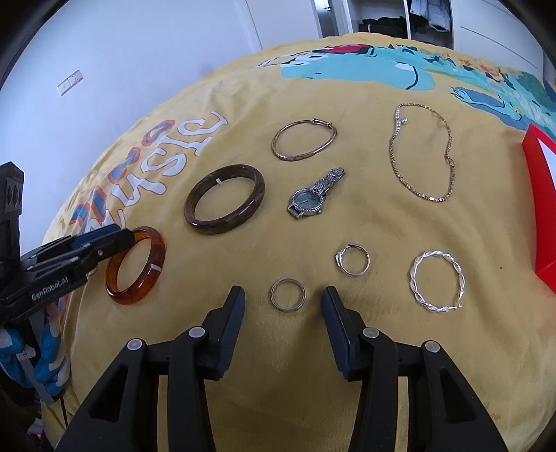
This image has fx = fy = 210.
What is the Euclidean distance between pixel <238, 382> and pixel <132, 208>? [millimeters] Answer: 210
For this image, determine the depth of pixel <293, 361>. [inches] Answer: 3.8
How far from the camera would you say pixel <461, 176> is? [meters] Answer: 0.130
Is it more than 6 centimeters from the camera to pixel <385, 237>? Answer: Yes
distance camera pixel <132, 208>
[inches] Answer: 7.8
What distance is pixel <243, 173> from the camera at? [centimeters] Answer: 18.7
